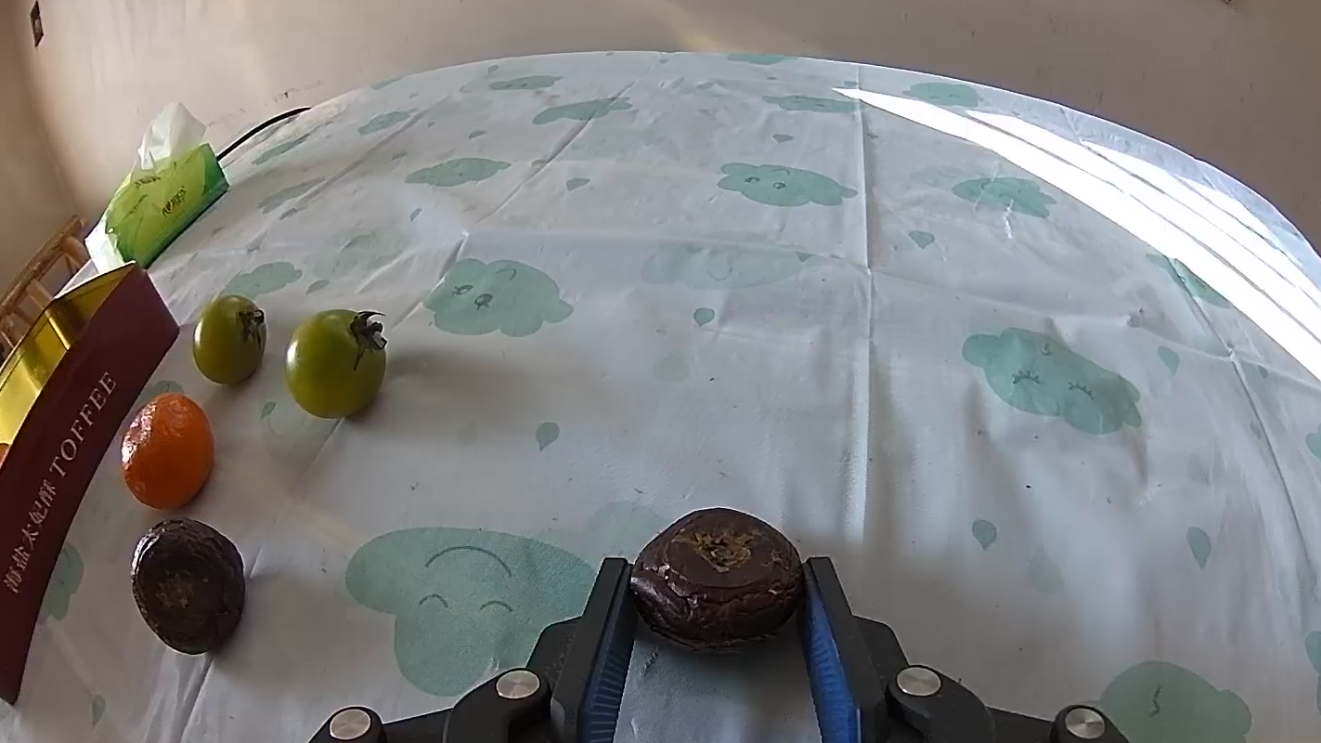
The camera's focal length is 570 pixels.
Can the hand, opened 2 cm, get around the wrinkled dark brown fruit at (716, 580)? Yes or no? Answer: No.
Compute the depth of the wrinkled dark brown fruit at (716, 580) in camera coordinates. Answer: 10.7 cm.
